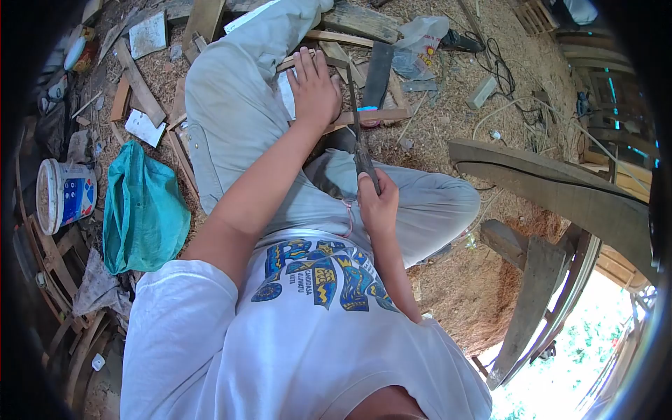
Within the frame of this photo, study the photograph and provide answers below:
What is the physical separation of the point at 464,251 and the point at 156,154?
4.647ft

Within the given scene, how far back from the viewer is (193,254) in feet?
0.603

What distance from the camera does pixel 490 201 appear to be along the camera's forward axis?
815mm

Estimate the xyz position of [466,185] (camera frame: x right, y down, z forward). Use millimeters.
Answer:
(348, -85, 510)

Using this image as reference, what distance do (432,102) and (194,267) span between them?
2.641 ft

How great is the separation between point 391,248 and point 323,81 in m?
0.343

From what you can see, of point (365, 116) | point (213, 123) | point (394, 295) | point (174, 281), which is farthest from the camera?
point (365, 116)

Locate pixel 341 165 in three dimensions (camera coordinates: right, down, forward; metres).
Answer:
(0.006, -0.143, 0.596)

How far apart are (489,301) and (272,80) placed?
5.344 feet

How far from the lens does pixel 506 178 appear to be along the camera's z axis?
468 mm

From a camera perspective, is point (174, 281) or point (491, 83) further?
point (491, 83)

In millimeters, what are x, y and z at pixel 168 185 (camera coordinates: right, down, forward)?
(-544, -99, 520)

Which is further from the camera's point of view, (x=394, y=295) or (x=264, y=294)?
(x=394, y=295)

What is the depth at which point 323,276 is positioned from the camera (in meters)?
0.232

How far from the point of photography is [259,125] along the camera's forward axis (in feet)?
1.060

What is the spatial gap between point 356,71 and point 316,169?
0.359m

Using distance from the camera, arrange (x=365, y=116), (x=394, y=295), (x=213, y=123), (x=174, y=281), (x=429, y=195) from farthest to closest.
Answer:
(x=429, y=195), (x=365, y=116), (x=394, y=295), (x=213, y=123), (x=174, y=281)

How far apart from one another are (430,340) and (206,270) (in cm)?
26.0

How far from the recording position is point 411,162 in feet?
2.412

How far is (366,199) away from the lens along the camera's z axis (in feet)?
1.105

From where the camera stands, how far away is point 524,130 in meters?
0.718

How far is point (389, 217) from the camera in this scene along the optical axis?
1.150 feet

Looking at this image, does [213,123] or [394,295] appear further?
[394,295]
